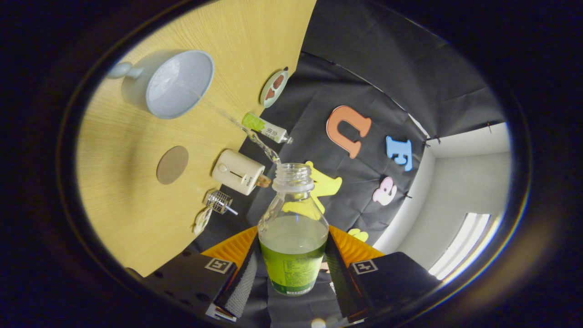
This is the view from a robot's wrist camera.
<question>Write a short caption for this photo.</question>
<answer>A gripper holds a clear and green bottle near a wooden surface and colourful letter shapes.</answer>
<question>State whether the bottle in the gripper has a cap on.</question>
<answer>The bottle has no cap on, so its mouth is open.</answer>
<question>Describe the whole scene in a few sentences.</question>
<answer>A gripper holds a clear bottle with a green lower part in front of a light wooden surface and a black backdrop. A pale blue-grey cup or bowl and several small items are on the wooden surface, and colourful letter shapes, including a U and an F, are on the black area. The view is round, with dark edges like those of a fisheye lens.</answer>
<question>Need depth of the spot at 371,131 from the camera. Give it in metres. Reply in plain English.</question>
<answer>Depth: 0.838 m.</answer>
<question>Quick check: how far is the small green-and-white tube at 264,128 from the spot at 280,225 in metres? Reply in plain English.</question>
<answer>approx 0.467 m</answer>
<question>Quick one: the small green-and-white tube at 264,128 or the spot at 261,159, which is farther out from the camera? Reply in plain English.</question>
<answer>Looks like the spot at 261,159.</answer>
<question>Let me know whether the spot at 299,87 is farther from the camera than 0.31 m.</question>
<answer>Yep.</answer>
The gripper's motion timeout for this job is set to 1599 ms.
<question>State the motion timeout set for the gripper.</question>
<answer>The motion timeout is 1599 ms.</answer>
